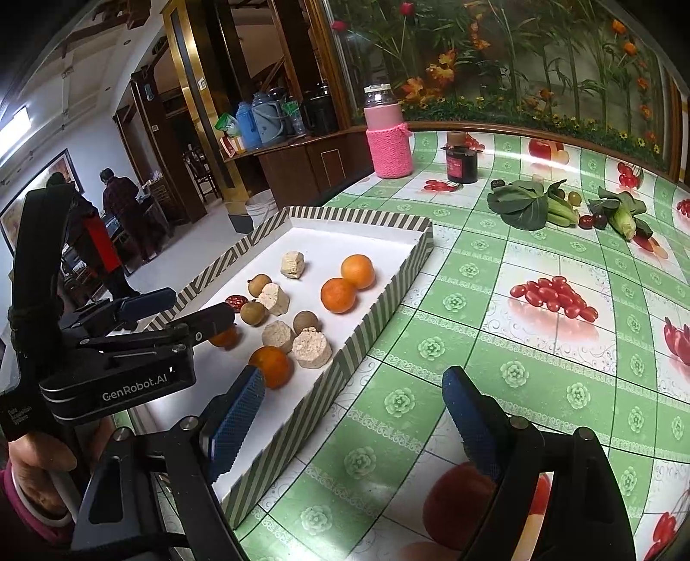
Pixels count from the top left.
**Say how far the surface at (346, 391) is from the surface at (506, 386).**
Around 0.115 m

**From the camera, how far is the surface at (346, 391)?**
Around 0.183 m

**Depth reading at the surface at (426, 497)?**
Around 0.117 m

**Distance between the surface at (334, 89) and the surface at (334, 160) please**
Around 0.432 m

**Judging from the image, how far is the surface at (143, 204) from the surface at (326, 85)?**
Around 3.201 m

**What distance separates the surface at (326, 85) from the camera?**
Around 1.166 m

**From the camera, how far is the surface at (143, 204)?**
Around 2.725 m

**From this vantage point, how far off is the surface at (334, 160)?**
Around 1.370 m

